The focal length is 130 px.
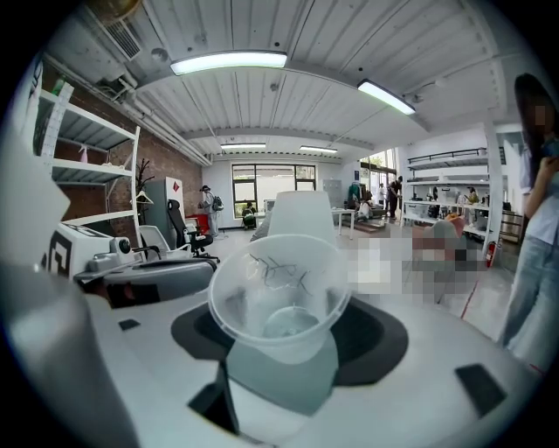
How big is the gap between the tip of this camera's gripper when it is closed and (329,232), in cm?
24.0

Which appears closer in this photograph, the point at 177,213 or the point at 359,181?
the point at 177,213

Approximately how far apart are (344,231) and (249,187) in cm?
382.5

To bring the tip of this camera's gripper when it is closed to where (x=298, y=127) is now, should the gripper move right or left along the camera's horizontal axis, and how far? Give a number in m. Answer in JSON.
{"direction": "right", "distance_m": 0.385}

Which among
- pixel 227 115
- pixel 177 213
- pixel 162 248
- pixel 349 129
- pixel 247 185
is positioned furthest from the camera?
pixel 247 185

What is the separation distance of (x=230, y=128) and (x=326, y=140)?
2619mm

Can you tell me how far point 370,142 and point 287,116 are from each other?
2.89 metres

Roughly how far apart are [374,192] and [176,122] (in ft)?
24.46

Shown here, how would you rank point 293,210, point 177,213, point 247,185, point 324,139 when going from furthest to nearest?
point 247,185 > point 324,139 > point 177,213 > point 293,210

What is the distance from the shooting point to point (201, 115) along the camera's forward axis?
2.08 metres

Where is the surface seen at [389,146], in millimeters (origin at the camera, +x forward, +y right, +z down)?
(3256, 3481, -2524)

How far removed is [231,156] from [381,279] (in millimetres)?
5520

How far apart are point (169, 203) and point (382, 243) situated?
4.28 metres

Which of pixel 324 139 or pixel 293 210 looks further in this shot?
pixel 324 139

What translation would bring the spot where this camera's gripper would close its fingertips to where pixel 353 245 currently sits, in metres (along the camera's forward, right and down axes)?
(2.680, 1.595, 0.442)

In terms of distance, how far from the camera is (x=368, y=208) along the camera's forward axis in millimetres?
4597

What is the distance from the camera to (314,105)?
2.06 meters

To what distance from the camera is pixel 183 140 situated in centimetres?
229.5

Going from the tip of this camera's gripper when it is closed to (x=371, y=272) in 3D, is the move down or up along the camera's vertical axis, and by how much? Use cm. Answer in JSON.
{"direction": "down", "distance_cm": 64.4}

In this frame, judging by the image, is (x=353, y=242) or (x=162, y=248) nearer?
(x=162, y=248)

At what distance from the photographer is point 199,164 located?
4.23 metres

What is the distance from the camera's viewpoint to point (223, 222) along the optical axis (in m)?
4.95

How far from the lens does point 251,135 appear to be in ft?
9.57

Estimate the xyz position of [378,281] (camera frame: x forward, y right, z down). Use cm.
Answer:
(142.3, 123.7, 75.0)

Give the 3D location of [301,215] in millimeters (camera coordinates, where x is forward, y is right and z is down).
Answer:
(307, 43, -19)

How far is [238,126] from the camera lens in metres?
2.73

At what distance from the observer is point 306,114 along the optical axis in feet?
7.80
